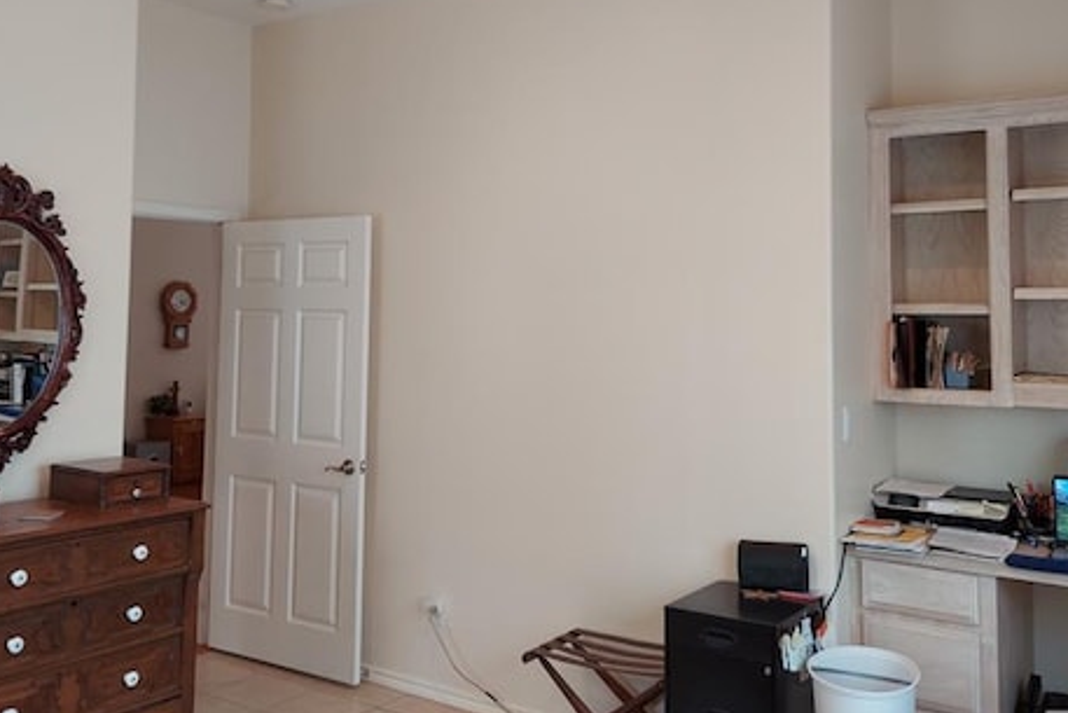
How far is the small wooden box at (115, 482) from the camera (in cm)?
341.4
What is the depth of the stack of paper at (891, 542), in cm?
346.7
